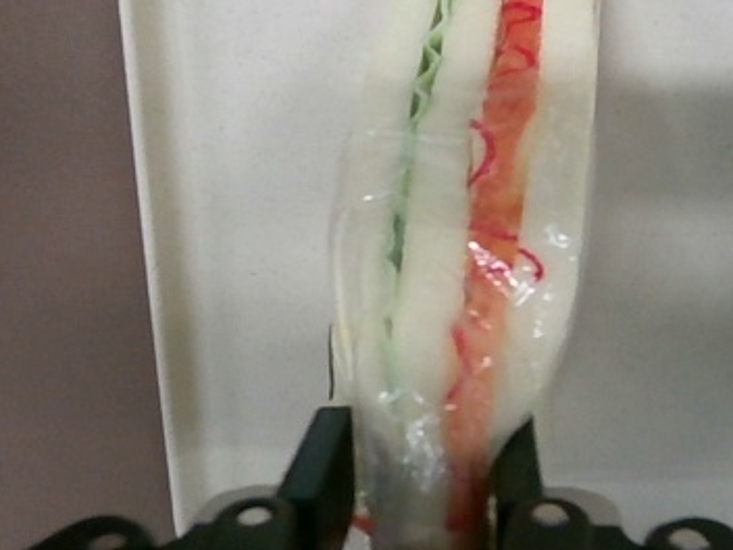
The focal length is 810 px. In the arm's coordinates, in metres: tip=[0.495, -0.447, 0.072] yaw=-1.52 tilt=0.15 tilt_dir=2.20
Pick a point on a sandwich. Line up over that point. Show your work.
Sandwich: at (463, 223)
Going straight down, the gripper lands at: (426, 450)
Error right in the image: about 0.008 m
Error up in the image: about 0.049 m
Image right, in the arm's axes = (cos(yaw), sin(yaw)) = (cos(-1.52), sin(-1.52)) = (0.051, -0.999)
Image up, in the arm's axes = (-sin(yaw), cos(yaw)) = (0.999, 0.051)
Move = error right * image right + error up * image up = 0.008 * (0.051, -0.999) + 0.049 * (0.999, 0.051) = (0.049, -0.005) m
New position = tip + move = (0.495, -0.447) + (0.049, -0.005) = (0.544, -0.452) m
Distance to move = sqrt(0.049^2 + (-0.005)^2) = 0.049 m
Lined up to begin with (within 0.02 m)? 0.049 >= 0.02, so no
